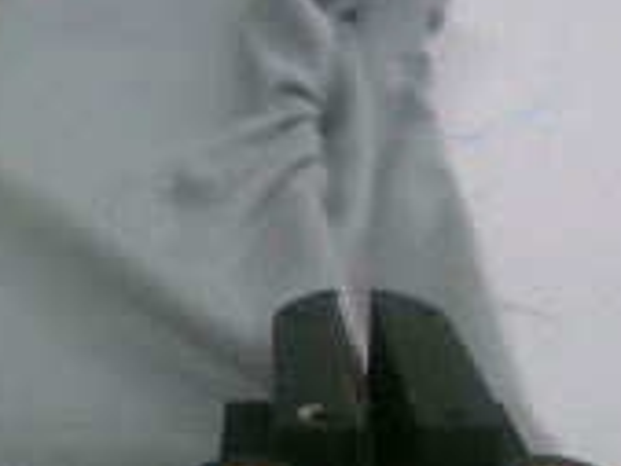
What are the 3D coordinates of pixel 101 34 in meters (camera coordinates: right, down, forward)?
(-0.060, -0.056, 0.233)

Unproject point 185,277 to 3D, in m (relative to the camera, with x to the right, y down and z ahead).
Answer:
(-0.027, 0.010, 0.170)

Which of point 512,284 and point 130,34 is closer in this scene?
point 512,284

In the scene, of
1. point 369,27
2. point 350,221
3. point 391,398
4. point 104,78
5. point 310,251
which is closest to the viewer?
point 391,398

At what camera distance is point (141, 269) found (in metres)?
0.170

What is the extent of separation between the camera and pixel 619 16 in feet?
0.993

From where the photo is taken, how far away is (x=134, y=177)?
7.81 inches

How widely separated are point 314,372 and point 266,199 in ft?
0.357

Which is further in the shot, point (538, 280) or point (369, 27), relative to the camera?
point (369, 27)

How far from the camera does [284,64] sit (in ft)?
0.721

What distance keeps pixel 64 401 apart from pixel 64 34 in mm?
127

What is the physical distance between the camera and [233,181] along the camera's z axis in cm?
19.5

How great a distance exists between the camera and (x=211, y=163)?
0.656ft

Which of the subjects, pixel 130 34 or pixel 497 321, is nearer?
pixel 497 321

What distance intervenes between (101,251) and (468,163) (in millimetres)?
115

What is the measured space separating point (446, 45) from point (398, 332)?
0.214 m

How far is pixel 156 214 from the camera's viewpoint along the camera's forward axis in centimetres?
18.9

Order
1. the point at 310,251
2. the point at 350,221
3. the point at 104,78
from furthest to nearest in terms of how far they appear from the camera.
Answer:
the point at 104,78
the point at 350,221
the point at 310,251

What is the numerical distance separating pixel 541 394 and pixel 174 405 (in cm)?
8.1

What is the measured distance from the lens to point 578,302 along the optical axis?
0.194 m

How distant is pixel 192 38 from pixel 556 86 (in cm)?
12.0

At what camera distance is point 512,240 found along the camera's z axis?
8.38 inches

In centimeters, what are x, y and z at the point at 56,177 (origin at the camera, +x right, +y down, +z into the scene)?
(-6.2, -1.3, 19.6)
